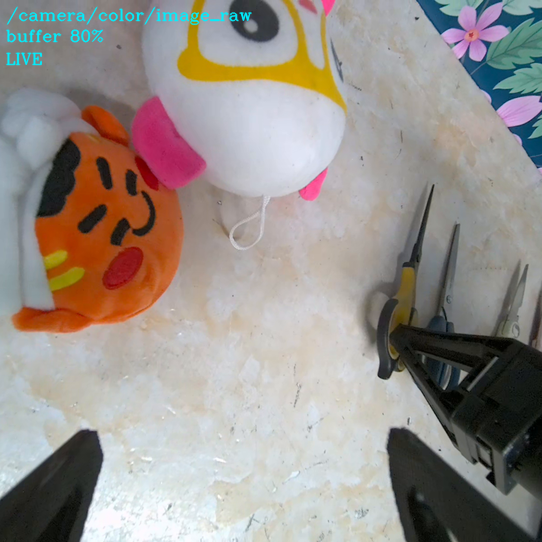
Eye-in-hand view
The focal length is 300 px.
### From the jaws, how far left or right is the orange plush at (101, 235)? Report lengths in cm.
To be in line with the orange plush at (101, 235), the fingertips should slide 6.0cm left.

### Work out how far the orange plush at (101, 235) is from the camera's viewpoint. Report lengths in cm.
The orange plush at (101, 235) is at a depth of 12.3cm.

